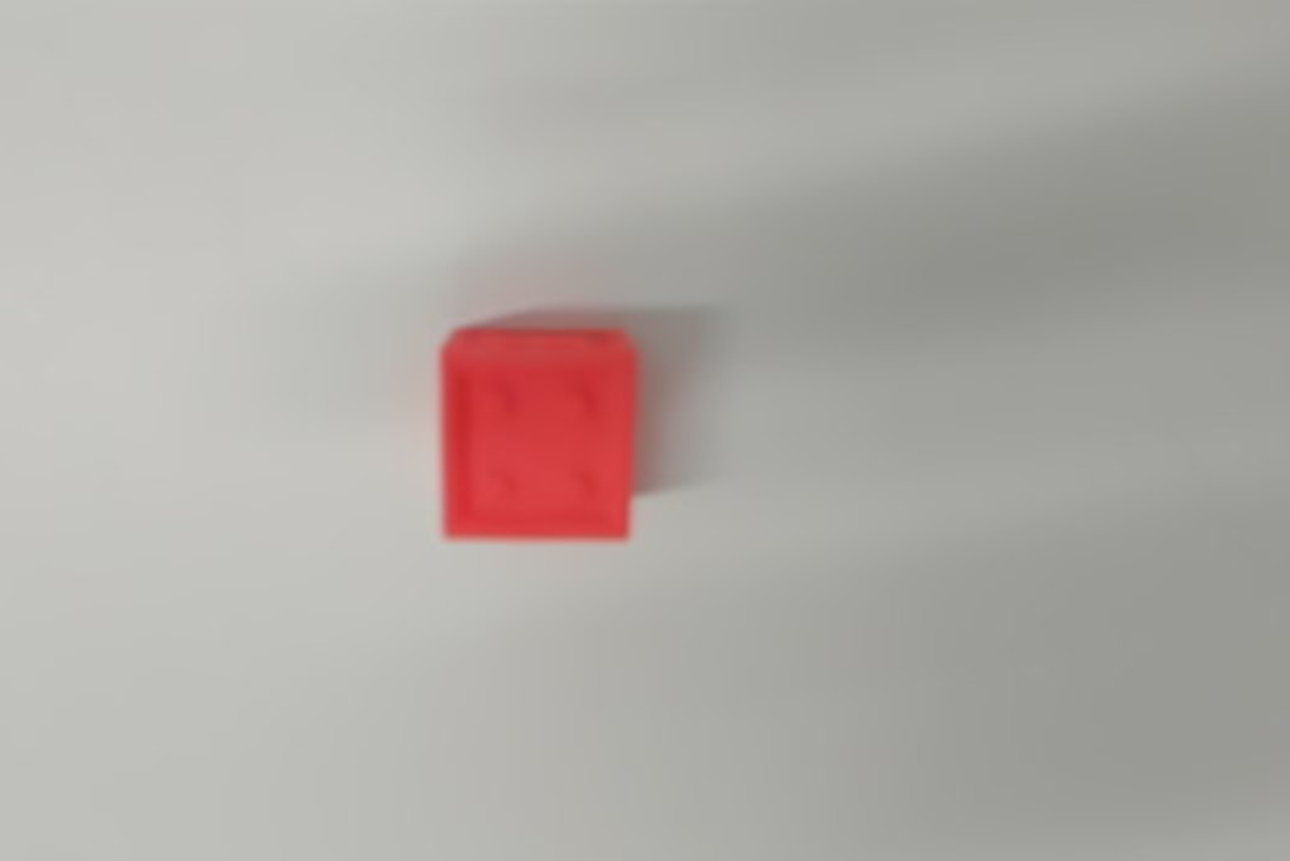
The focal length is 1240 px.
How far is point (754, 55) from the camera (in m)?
0.362
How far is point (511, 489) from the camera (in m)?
0.349
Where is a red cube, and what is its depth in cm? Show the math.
Position in the image: (540, 403)
Edges: (442, 432), (633, 432)
Span in pixels = 633 - 442 = 191 px
Actual span ~ 5.3 cm
Depth = focal length * actual span / span in pixels = 1240 * 5.3 / 191 = 34.4 cm
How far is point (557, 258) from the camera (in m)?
0.379
